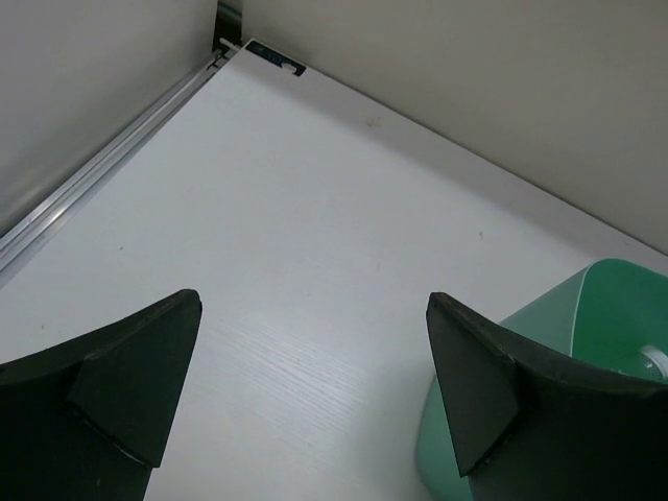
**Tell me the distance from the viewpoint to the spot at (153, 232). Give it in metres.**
0.518 metres.

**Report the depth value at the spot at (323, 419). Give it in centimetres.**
46.3 centimetres.

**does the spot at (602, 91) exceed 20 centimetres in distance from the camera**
Yep.

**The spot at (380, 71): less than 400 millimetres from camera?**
Nope.

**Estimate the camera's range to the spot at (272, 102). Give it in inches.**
26.5 inches.

